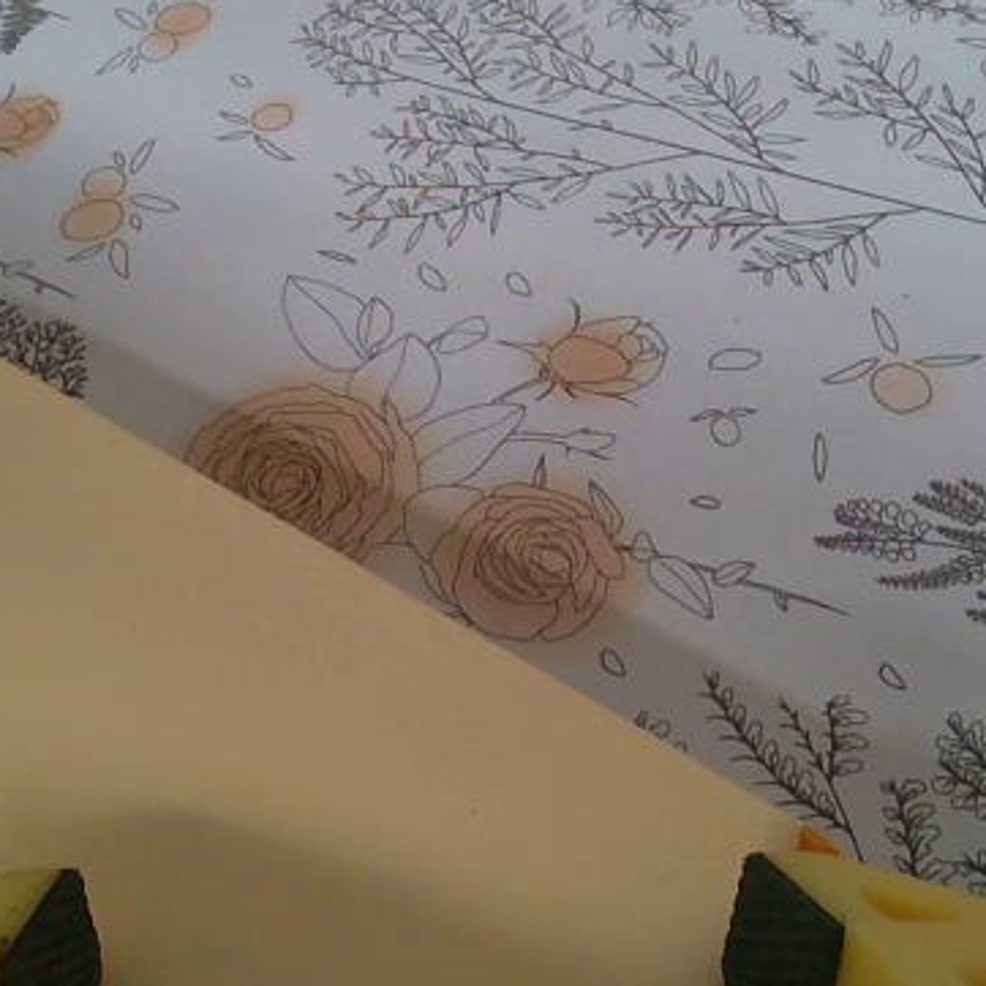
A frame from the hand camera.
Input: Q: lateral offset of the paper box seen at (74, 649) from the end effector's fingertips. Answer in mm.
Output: 36 mm to the left
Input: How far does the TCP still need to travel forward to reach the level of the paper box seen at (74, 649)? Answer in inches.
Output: 1.0 in
